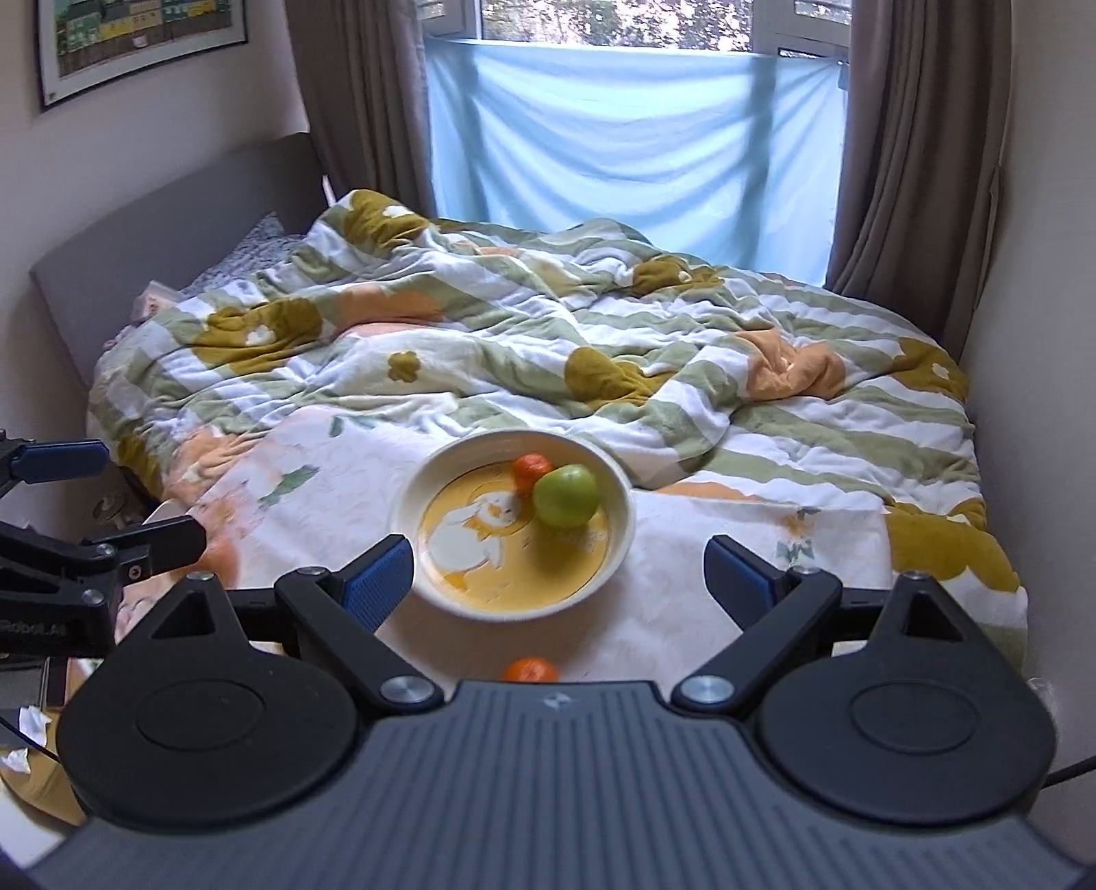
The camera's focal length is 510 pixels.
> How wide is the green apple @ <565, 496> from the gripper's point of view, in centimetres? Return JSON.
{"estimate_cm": 5.0}
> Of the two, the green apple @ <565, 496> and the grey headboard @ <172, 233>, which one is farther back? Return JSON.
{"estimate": "grey headboard"}
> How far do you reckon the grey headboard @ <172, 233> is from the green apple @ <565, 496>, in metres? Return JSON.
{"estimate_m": 1.356}
